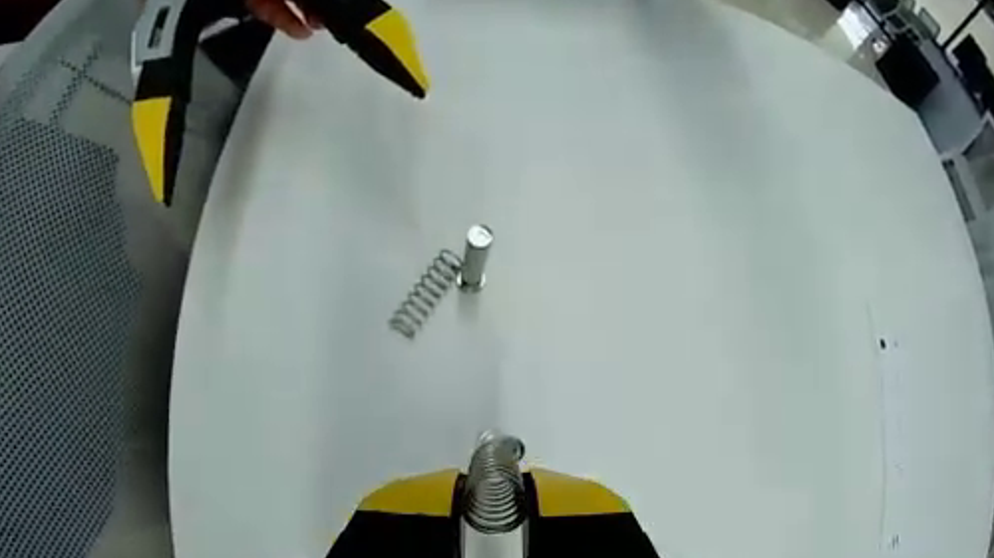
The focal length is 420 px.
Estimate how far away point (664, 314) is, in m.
0.245
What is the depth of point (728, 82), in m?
0.341
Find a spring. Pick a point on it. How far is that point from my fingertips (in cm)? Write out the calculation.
Where the fingertips would meet: pixel (491, 486), depth: about 12.5 cm
Spring: pixel (434, 282), depth: about 23.6 cm
Forward = object depth - fingertip depth = 23.6 - 12.5 = 11.1 cm
Right of the fingertips: about -2.9 cm
Down from the fingertips: about -6.8 cm
Total distance = sqrt(forward^2 + right^2 + down^2) = sqrt(11.1^2 + (-2.9)^2 + (-6.8)^2) = 13.3 cm
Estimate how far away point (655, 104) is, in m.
0.309
